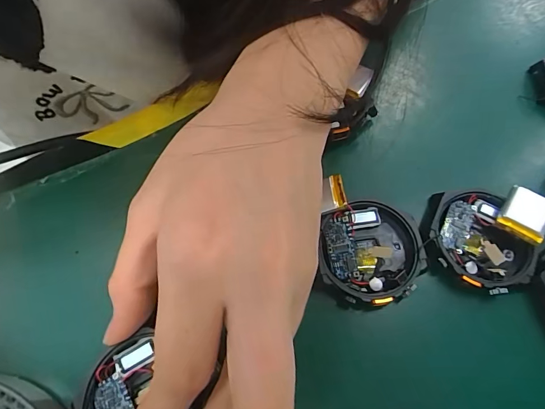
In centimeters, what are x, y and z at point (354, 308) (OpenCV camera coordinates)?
(3.7, 4.7, 16.6)

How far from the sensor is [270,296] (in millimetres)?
107

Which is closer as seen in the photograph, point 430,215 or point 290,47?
point 290,47

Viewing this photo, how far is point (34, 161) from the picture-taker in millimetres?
197

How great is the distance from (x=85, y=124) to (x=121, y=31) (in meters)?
0.089

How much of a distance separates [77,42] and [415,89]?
274 millimetres

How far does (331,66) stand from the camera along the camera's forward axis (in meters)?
0.163

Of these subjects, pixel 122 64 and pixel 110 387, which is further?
pixel 122 64

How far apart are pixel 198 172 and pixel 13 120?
13.4 cm

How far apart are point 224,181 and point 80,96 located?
6.33 inches

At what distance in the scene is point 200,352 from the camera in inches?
4.39

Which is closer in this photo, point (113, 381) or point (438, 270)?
point (113, 381)

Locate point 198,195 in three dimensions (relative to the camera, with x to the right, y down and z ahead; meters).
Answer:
(-0.023, -0.003, 0.115)

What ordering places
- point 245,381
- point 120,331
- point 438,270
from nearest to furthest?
point 245,381, point 120,331, point 438,270

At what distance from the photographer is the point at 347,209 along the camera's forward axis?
17.3 cm

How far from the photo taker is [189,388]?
0.115 m

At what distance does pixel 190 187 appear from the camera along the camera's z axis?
0.119 m

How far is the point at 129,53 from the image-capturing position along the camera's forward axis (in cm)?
18.4

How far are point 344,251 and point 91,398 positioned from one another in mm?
117

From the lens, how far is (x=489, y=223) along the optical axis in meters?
0.175

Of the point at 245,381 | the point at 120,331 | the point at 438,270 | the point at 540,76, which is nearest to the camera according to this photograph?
the point at 245,381

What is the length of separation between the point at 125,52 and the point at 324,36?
9.6 cm

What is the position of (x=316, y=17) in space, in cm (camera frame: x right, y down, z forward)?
(2.0, -8.4, 16.4)
